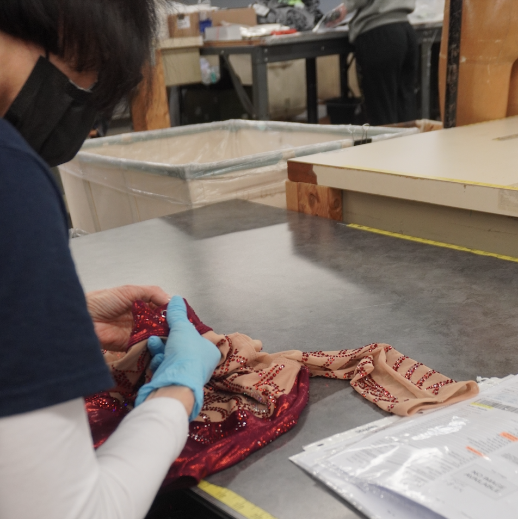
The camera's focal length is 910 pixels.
Input: The black face mask located at [52, 113] less wide than 0.31 feet?
Output: no
Input: Looking at this photo, what's the depth of the blue latex glove located at [182, 357]?
Output: 4 feet
Input: distance from camera to the black face mask located at [52, 113]?
Output: 4 feet
